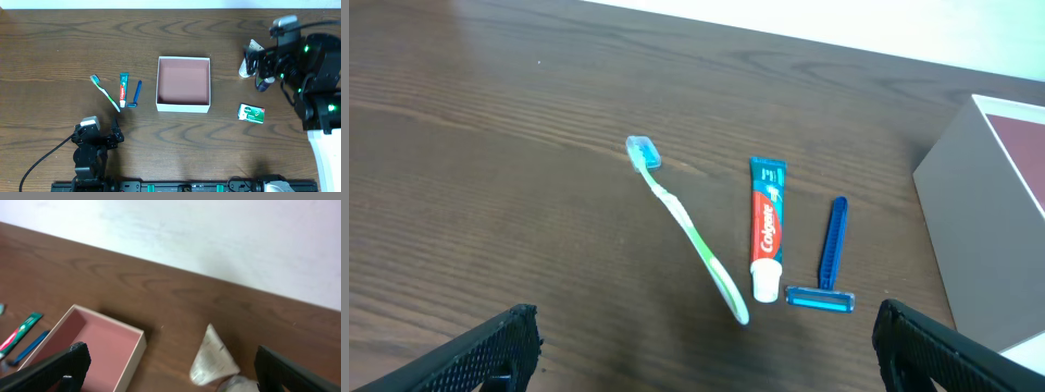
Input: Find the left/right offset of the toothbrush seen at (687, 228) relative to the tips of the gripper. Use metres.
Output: left by 0.009 m
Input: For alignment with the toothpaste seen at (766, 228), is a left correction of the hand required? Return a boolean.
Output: false
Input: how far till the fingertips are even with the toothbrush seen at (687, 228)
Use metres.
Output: ~0.164 m
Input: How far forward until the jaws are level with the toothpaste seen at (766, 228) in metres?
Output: ~0.155 m
